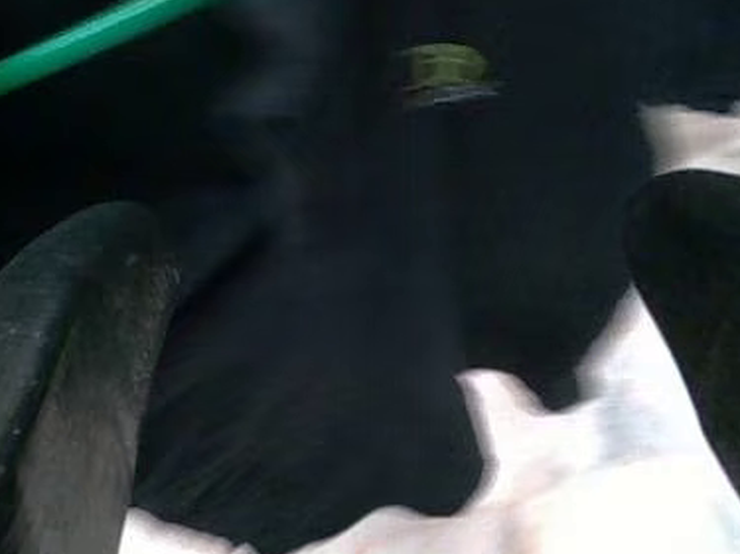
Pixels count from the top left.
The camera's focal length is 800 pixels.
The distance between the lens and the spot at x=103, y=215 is 0.09 m.
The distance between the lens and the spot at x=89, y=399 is 0.07 m.
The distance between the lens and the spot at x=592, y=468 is 0.74 m.
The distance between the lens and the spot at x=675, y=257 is 0.09 m.
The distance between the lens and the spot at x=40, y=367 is 0.06 m.
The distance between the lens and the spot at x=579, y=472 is 0.74 m.
